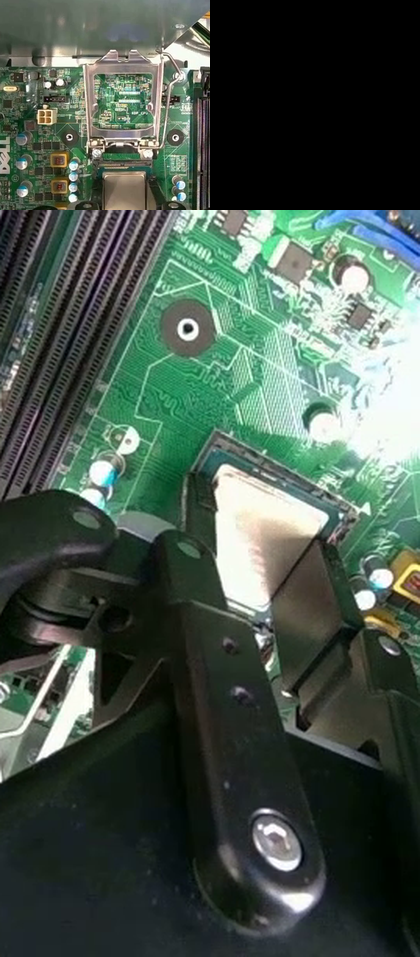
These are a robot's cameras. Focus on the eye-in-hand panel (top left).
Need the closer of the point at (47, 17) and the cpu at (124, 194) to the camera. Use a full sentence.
From the camera's viewpoint, the closer of the point at (47, 17) and the cpu at (124, 194) is the point at (47, 17).
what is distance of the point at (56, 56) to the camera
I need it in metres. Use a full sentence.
The camera is separated from the point at (56, 56) by 0.16m.
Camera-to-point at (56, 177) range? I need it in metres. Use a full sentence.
Measured from the camera, the point at (56, 177) is 0.16m away.
